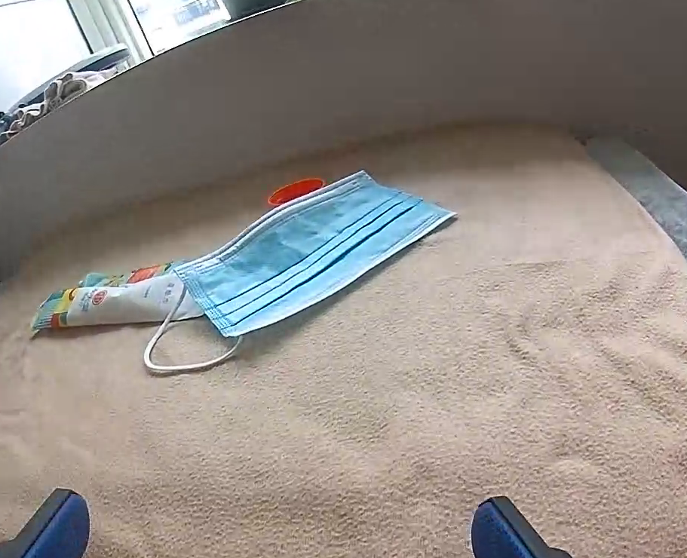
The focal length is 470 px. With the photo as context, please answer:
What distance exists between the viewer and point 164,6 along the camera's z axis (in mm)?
1039

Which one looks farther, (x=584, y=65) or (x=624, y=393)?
(x=584, y=65)

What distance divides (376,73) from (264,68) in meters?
0.109

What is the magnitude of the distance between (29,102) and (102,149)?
25.0 cm

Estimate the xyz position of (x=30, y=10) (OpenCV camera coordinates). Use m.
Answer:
(-0.688, -0.686, 0.783)

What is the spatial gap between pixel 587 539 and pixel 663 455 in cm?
4.6

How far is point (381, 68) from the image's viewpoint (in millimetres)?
420

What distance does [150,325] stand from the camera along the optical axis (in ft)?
0.965

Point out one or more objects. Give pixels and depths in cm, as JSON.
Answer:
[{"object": "white headboard ledge", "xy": [423, 29], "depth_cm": 39.4}, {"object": "orange cap", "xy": [295, 189], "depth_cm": 35.9}, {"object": "long printed wrapper", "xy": [114, 301], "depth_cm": 30.5}, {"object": "blue face mask", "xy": [317, 252], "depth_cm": 30.1}]

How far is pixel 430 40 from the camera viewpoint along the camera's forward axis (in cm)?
39.9

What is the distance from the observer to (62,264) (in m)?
0.463

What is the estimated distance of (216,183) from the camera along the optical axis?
494 mm

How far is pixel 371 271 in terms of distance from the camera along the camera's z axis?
0.275m

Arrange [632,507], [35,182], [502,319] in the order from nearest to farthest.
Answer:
[632,507], [502,319], [35,182]

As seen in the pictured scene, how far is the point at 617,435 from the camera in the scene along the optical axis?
146mm

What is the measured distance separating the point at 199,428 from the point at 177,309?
0.377 feet

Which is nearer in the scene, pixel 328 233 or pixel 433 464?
pixel 433 464

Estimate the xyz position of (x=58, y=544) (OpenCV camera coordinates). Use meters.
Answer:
(-0.060, 0.055, 0.073)
